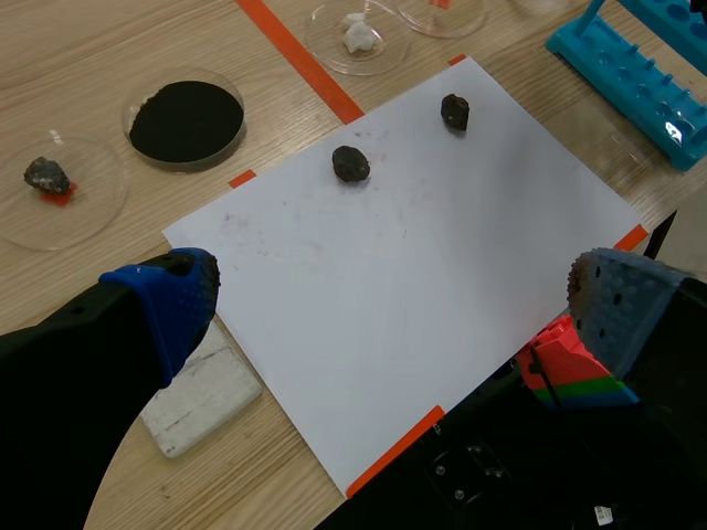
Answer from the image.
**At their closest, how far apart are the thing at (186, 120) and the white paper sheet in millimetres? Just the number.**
28

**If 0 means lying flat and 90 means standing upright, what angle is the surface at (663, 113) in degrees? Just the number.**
4

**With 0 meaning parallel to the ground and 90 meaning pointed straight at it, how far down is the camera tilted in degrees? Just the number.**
67

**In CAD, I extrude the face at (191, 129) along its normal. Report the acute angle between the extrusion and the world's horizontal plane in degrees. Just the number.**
89

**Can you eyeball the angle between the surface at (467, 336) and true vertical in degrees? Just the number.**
90

